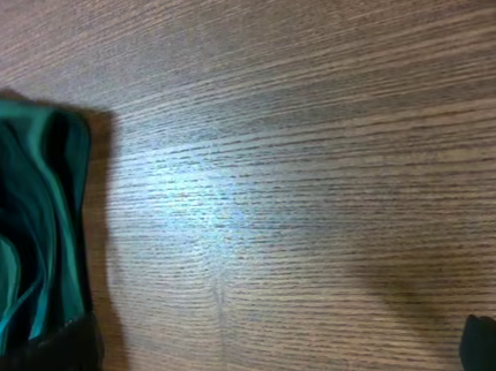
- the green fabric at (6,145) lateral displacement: left 14 centimetres
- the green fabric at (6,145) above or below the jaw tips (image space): above
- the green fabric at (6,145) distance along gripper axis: 11 centimetres
